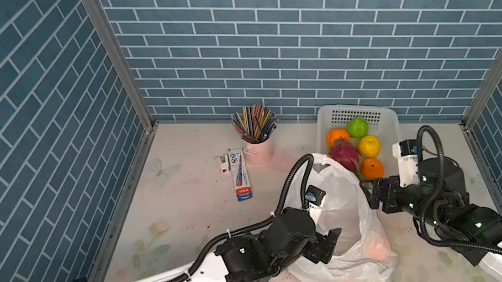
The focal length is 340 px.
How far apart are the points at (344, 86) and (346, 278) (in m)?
0.642
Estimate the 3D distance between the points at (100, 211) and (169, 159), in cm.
25.1
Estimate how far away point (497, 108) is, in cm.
111.8
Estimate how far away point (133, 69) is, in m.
1.098
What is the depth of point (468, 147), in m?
1.179
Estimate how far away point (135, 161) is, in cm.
118.0
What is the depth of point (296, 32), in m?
0.996
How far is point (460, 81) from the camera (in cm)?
113.6
